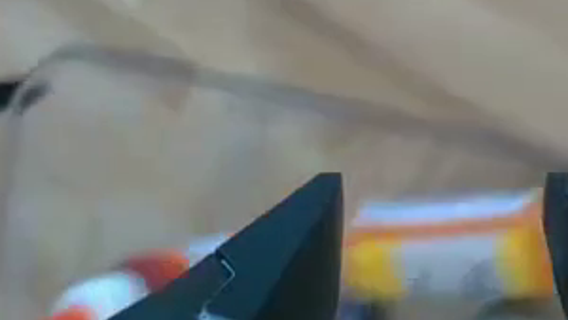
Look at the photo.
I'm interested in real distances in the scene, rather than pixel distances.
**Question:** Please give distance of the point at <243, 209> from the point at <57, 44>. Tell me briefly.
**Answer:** About 5.9 inches.

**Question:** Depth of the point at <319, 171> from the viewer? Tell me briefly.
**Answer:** Maybe 10.8 inches.

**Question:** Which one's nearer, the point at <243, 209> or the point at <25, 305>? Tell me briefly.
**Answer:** I'd say the point at <243, 209>.

